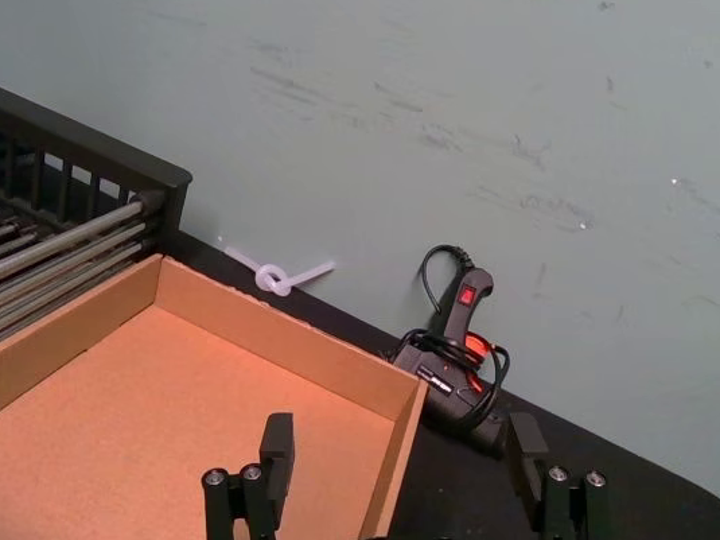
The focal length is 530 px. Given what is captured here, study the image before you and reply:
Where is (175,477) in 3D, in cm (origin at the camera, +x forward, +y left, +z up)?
(26.9, 9.3, -10.5)

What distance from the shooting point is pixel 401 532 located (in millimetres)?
285

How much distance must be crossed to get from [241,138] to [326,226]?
0.325 ft

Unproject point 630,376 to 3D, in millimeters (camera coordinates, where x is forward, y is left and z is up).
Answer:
(386, -203, -80)

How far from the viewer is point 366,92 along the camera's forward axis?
15.07 inches

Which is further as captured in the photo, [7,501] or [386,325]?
[386,325]

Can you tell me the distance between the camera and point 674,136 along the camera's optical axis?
322 millimetres

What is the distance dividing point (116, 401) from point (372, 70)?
0.885ft

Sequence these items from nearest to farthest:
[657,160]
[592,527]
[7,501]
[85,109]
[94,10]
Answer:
[592,527]
[7,501]
[657,160]
[94,10]
[85,109]

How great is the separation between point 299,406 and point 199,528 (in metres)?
0.103

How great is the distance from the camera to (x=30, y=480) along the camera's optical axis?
0.244 m

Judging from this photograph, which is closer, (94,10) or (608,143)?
(608,143)

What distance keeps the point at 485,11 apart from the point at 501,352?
0.230 meters

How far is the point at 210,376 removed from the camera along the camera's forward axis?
33.8 centimetres

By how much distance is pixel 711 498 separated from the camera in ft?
1.281

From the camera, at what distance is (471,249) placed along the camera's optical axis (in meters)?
0.395

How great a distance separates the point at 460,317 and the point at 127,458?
0.219m

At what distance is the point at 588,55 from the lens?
0.324 meters

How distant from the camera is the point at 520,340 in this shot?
408mm

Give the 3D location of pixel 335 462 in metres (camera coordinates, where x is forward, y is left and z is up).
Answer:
(0.310, 0.014, -0.113)

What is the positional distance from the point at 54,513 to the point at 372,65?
0.321 metres

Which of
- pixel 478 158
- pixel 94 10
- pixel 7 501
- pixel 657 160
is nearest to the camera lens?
pixel 7 501

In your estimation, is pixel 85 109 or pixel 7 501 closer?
pixel 7 501
